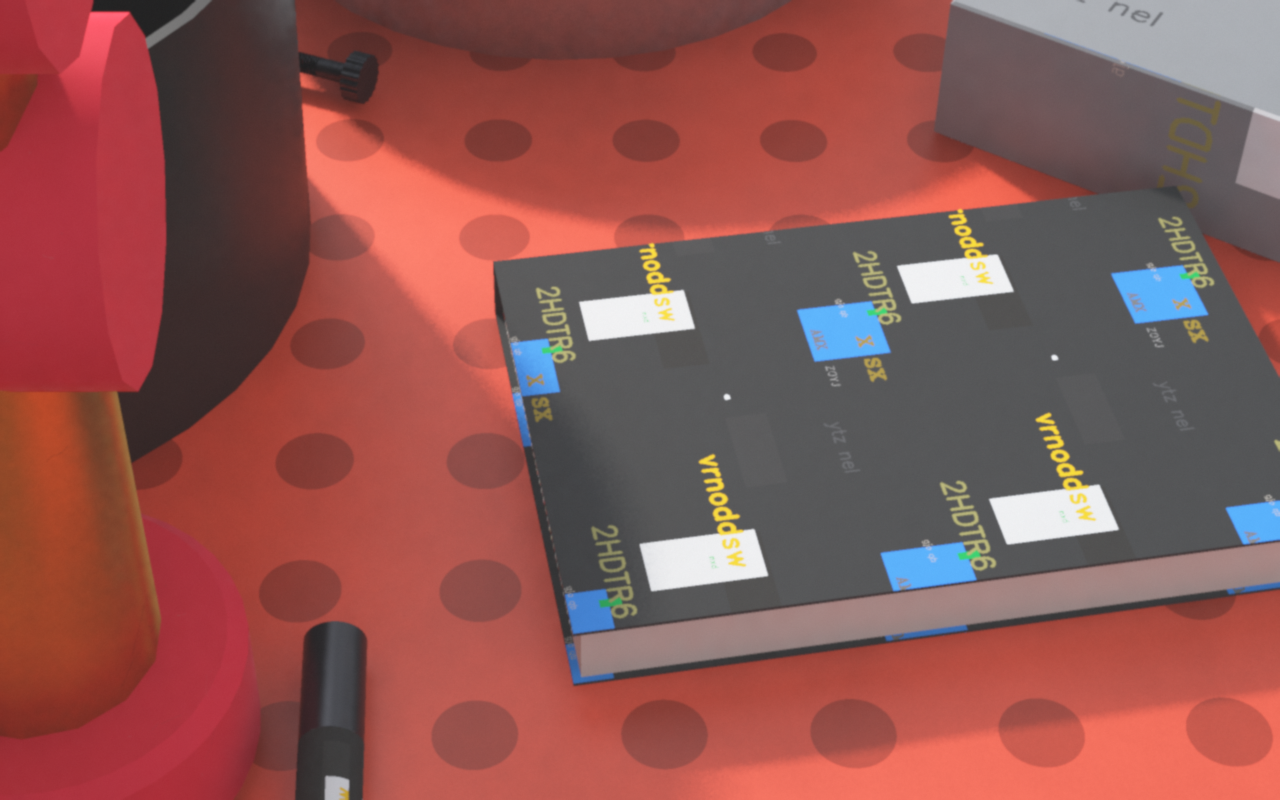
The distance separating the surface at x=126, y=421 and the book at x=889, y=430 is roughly 183 mm.
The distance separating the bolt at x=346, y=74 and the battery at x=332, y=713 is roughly 229 mm.
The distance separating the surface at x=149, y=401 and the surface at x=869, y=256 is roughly 185 mm.
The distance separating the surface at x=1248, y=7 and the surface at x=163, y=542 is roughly 329 mm.
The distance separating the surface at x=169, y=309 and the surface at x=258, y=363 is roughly 50 mm.
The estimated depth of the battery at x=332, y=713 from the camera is 510 mm.
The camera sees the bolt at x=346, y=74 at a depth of 674 mm.
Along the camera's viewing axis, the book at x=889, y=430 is 568 mm out.
